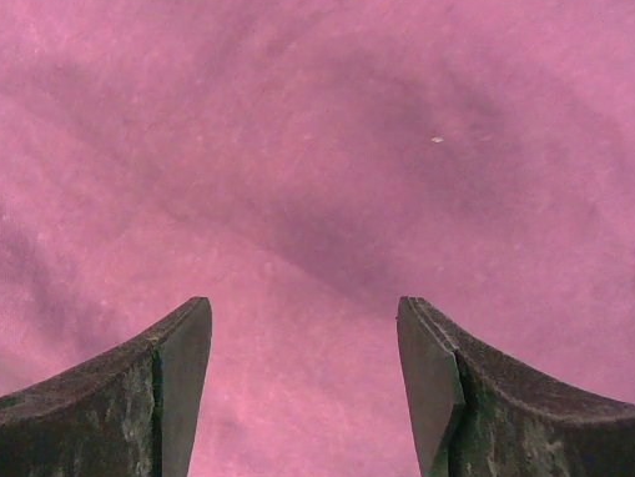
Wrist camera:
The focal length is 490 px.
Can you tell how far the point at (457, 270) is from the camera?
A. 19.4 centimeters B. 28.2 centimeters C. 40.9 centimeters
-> A.
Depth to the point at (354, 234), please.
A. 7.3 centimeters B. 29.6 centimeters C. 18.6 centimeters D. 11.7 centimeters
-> C.
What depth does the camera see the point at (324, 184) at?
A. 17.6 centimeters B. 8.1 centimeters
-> A.
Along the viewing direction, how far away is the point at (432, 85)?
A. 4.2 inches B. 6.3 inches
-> B.
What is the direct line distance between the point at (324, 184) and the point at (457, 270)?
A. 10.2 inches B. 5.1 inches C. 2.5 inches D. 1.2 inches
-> C.
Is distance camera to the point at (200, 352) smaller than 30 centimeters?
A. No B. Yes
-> B.
